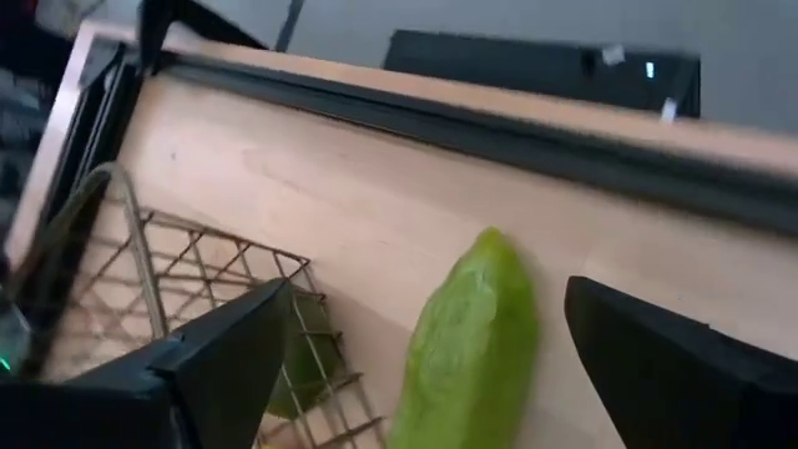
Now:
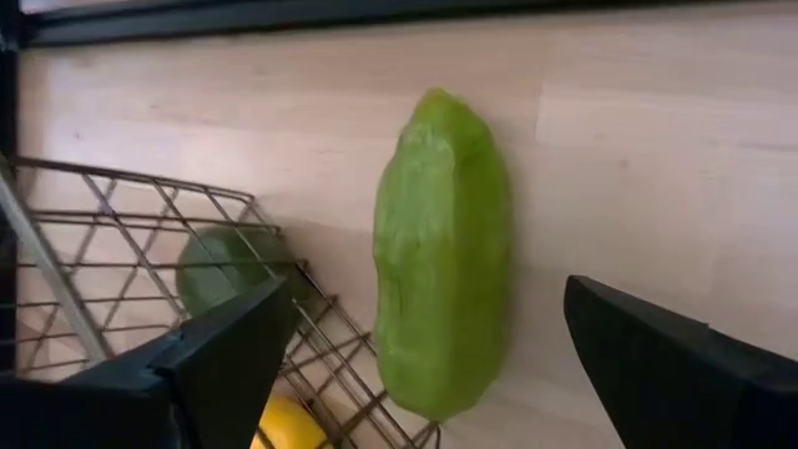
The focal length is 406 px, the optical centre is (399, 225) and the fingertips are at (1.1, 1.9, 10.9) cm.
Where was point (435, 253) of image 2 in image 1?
[461, 385]
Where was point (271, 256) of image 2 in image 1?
[314, 327]
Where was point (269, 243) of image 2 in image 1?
[314, 311]
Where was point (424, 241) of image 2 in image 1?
[454, 371]
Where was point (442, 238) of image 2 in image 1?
[469, 374]
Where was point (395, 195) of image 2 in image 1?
[439, 318]
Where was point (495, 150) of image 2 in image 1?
[532, 308]
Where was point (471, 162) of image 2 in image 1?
[510, 316]
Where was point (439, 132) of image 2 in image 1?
[488, 278]
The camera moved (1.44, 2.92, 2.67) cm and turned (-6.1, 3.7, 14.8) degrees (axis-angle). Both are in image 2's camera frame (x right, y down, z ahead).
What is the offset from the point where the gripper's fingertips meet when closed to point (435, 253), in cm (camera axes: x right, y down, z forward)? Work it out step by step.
Match in image 1: (461, 385)
Lens distortion: small
Corrected for the turn = (461, 385) rotated by (6.1, -3.7, -14.8) degrees = (465, 319)
Parallax in y = 319 - 253 = 66 px
Pixels from centre = 319 - 225 = 94 px
Depth = (focal length · move down - pixels from centre · move ahead) / parallax = (406 · 2.92 - 94 · 2.67) / 66 = (1185.52 - 250.98) / 66 = 934.54 / 66 = 14.2 cm
Right of the camera = (x - centre x) · depth / focal length = (435 - 399) · 14.2 / 406 = 1.3 cm
Down from the camera = (y - centre y) · depth / focal length = (253 - 225) · 14.2 / 406 = 1.0 cm
From the fingertips = (right, down, depth) - fingertips = (1.3, 1.0, 14.2) - (1.1, 1.9, 10.9) = (0.2, -0.9, 3.3) cm
Between the fingers? no
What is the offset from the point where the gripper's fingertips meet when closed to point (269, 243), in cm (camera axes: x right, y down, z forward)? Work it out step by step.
Match in image 1: (314, 311)
Lens distortion: small
Corrected for the turn = (314, 311) rotated by (6.1, -3.7, -14.8) degrees = (308, 290)
Parallax in y = 290 - 243 = 47 px
Pixels from centre = 290 - 225 = 65 px
Depth = (focal length · move down - pixels from centre · move ahead) / parallax = (406 · 2.92 - 65 · 2.67) / 47 = (1185.52 - 173.55) / 47 = 1011.97 / 47 = 21.5 cm
Right of the camera = (x - centre x) · depth / focal length = (269 - 399) · 21.5 / 406 = -6.9 cm
Down from the camera = (y - centre y) · depth / focal length = (243 - 225) · 21.5 / 406 = 1.0 cm
From the fingertips = (right, down, depth) - fingertips = (-6.9, 1.0, 21.5) - (1.1, 1.9, 10.9) = (-8.0, -0.9, 10.6) cm
Between the fingers? no
